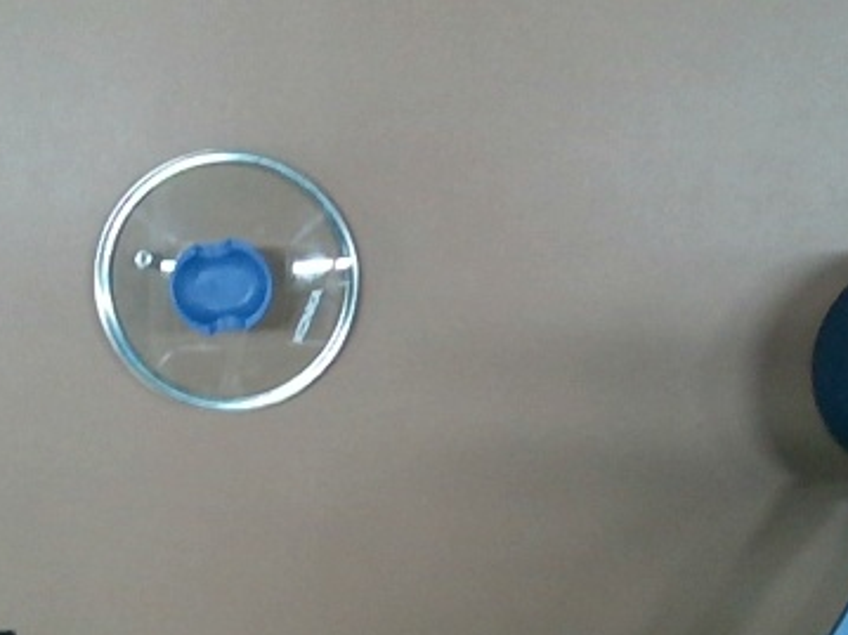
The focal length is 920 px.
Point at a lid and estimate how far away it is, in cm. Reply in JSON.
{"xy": [227, 272], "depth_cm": 55.8}
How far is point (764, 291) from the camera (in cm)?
62.2
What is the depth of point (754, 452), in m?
0.636
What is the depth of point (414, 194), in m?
0.609
